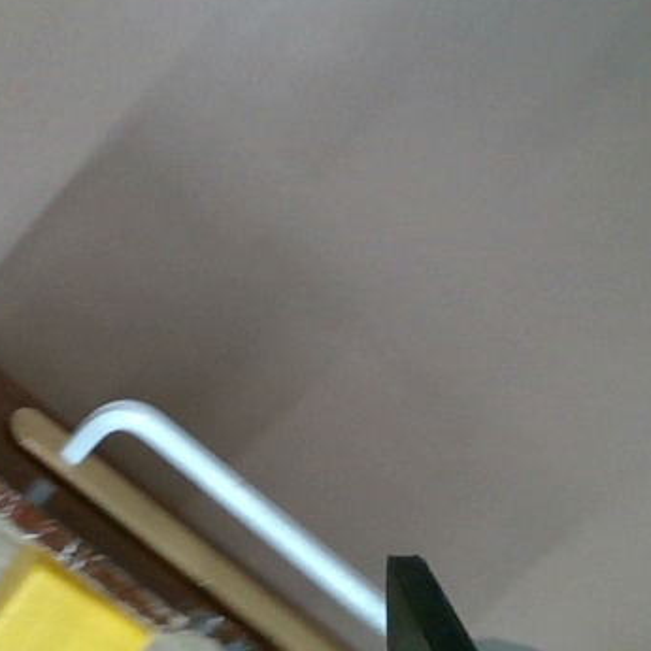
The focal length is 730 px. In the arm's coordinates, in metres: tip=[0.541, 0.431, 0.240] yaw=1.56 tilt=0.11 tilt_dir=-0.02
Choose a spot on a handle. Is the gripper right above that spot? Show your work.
Handle: pixel (216, 484)
Where the gripper would land: (195, 318)
Gap right in the image: about 0.009 m
Gap up in the image: about -0.026 m
Image right, in the arm's axes = (cos(yaw), sin(yaw)) = (cos(1.56), sin(1.56)) = (0.011, 1.000)
Image up, in the arm's axes = (-sin(yaw), cos(yaw)) = (-1.000, 0.011)
Move = gap right * image right + gap up * image up = 0.009 * (0.011, 1.000) + (-0.026) * (-1.000, 0.011) = (0.026, 0.009) m
New position = tip + move = (0.541, 0.431) + (0.026, 0.009) = (0.567, 0.440) m
Length of the move = sqrt(0.026^2 + 0.009^2) = 0.028 m
Lined up (within 0.02 m)? 0.028 >= 0.02, so no
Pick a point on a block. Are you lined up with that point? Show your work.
Block: pixel (57, 642)
Where the gripper would land: (195, 318)
Gap right in the image: about -0.043 m
Gap up in the image: about -0.066 m
Image right, in the arm's axes = (cos(yaw), sin(yaw)) = (cos(1.56), sin(1.56)) = (0.011, 1.000)
Image up, in the arm's axes = (-sin(yaw), cos(yaw)) = (-1.000, 0.011)
Move = gap right * image right + gap up * image up = -0.043 * (0.011, 1.000) + (-0.066) * (-1.000, 0.011) = (0.066, -0.044) m
New position = tip + move = (0.541, 0.431) + (0.066, -0.044) = (0.607, 0.387) m
Length of the move = sqrt(0.066^2 + (-0.044)^2) = 0.079 m
Lined up (within 0.02 m)? 0.079 >= 0.02, so no
